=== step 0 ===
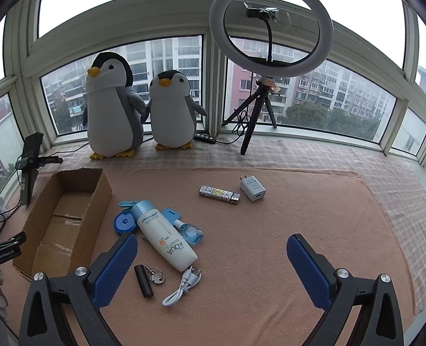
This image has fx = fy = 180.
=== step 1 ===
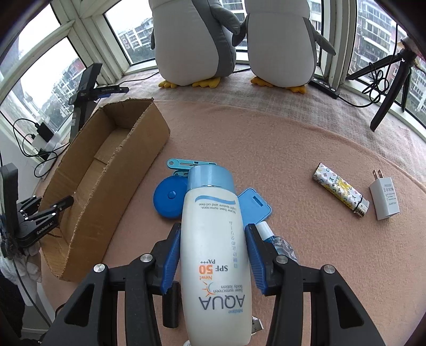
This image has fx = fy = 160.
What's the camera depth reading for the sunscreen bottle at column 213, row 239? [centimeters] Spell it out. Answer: ten centimetres
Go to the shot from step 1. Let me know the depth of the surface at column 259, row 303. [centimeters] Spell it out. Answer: twelve centimetres
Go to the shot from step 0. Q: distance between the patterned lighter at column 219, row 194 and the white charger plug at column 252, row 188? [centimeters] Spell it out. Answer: seven centimetres
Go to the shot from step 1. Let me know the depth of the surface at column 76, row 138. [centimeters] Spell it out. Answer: twenty-one centimetres
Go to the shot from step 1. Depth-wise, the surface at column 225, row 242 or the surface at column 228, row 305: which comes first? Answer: the surface at column 228, row 305
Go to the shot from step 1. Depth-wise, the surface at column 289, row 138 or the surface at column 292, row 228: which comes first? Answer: the surface at column 292, row 228
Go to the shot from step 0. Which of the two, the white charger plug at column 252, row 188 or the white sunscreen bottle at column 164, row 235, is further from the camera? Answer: the white charger plug
